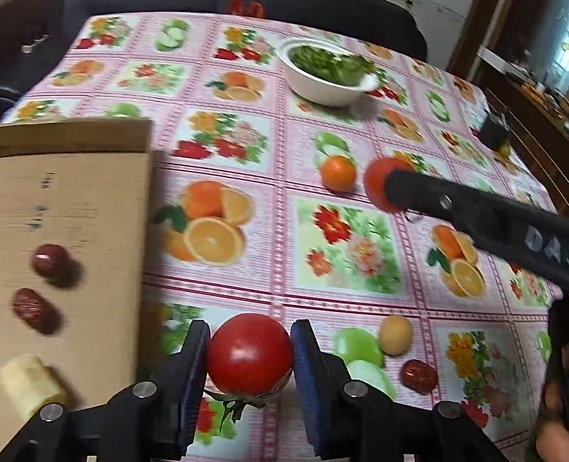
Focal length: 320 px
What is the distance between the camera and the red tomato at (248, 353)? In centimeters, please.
That's 10.0 centimeters.
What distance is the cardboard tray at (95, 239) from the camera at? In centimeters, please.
The cardboard tray at (95, 239) sits about 20.5 centimeters away.
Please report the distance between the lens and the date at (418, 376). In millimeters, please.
Around 185 millimeters.
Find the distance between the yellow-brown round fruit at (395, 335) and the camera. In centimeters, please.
It's 19.7 centimeters away.
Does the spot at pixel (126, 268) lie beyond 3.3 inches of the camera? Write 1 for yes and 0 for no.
1
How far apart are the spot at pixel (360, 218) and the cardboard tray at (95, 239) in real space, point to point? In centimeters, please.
Just about 22.8 centimeters.
